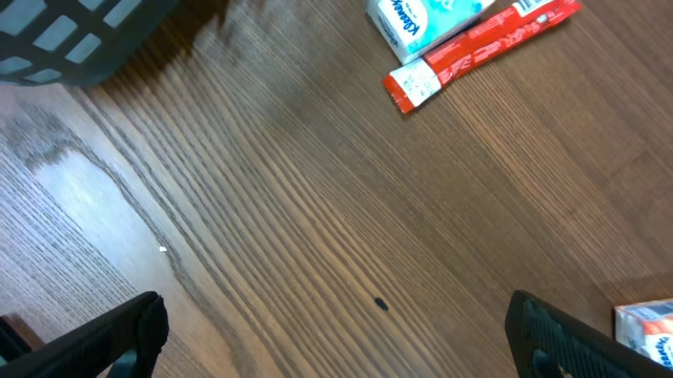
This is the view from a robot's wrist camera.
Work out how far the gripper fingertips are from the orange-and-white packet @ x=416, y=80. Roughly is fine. 20 centimeters
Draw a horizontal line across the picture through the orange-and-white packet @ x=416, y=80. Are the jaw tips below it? yes
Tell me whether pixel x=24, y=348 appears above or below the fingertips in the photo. below
